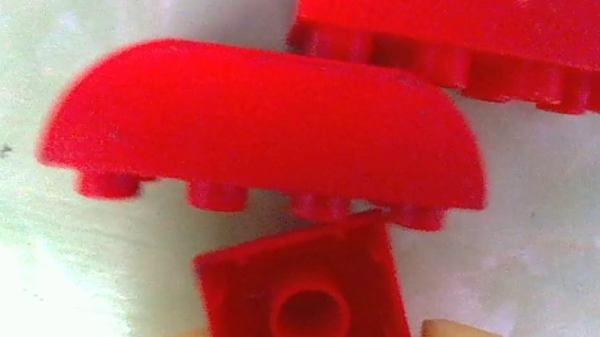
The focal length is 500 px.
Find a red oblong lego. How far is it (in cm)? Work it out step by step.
Position in the image: (226, 118)
Opposite edges: (55, 108), (479, 157)
Apparent span = sqrt((479 - 55)**2 + (157 - 108)**2) = 427 px
True span ~ 5.8 cm
Distance from the camera = focal length * true span / apparent span = 500 * 5.8 / 427 = 6.8 cm
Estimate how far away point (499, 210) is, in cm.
10.8
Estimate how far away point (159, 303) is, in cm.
10.1
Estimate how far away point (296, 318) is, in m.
0.080
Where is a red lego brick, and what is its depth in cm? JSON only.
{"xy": [499, 8], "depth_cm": 7.1}
